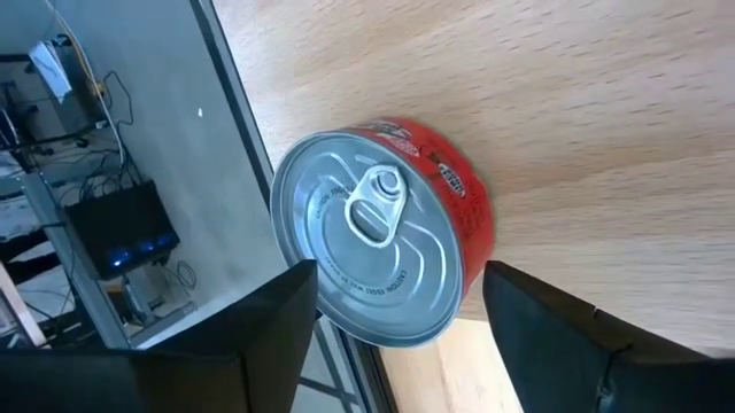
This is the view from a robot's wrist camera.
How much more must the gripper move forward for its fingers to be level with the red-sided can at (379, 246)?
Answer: 2.1 cm more.
